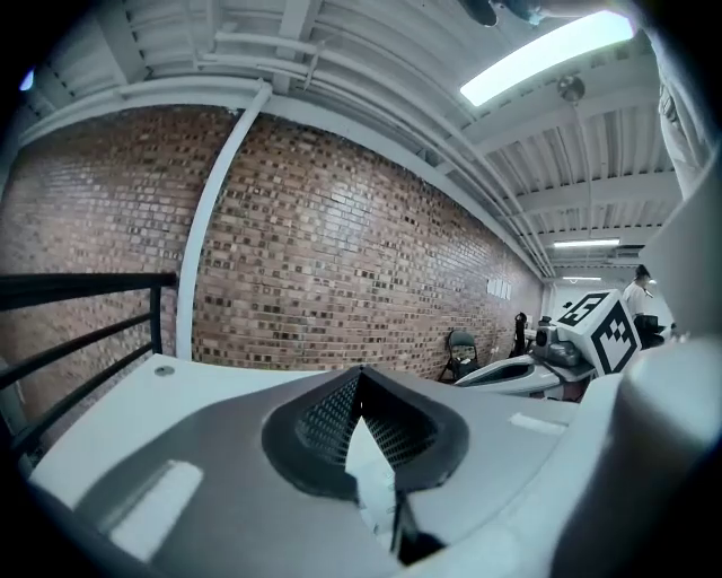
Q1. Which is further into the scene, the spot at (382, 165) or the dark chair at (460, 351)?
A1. the dark chair at (460, 351)

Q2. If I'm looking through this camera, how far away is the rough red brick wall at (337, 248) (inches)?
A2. 50.7 in

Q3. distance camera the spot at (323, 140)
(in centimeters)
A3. 116.3 cm

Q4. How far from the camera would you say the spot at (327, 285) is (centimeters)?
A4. 126.9 cm

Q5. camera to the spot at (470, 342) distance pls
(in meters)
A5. 1.920 m

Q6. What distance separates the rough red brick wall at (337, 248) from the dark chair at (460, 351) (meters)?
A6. 2.155 m

